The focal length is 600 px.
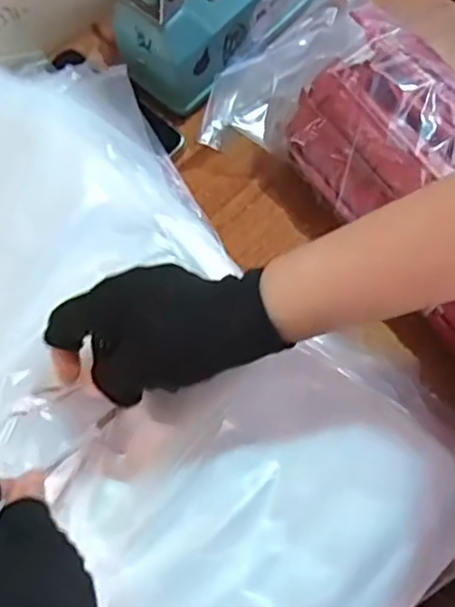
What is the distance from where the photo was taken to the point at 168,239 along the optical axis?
42.7cm

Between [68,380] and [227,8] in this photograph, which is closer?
[68,380]

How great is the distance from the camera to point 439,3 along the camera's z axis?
1.772 feet

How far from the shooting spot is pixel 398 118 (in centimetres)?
43.5

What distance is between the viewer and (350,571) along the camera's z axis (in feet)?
1.218

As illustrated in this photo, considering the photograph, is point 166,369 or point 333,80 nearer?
point 166,369

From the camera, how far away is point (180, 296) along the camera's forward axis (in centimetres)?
36.1

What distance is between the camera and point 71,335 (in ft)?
1.203

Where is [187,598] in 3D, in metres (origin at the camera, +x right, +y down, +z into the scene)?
(-0.022, 0.174, 0.364)

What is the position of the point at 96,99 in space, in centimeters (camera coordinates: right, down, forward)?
(-9.7, -15.4, 46.8)

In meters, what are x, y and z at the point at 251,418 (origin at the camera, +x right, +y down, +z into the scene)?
(0.017, 0.075, 0.395)

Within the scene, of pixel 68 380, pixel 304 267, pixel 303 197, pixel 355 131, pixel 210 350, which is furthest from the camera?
pixel 303 197

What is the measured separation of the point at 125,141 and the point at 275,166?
123 mm

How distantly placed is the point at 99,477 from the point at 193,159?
263 millimetres

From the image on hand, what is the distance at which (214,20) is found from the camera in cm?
47.5

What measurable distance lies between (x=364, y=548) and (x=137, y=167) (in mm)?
302

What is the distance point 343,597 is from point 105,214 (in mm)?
297

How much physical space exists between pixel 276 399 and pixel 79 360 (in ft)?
0.416

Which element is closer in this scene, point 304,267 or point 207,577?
point 304,267

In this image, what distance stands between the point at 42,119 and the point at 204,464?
28.2 centimetres

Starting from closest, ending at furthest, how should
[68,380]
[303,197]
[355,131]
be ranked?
[68,380], [355,131], [303,197]

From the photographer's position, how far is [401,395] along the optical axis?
420 millimetres

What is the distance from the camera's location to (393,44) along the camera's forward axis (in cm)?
44.6
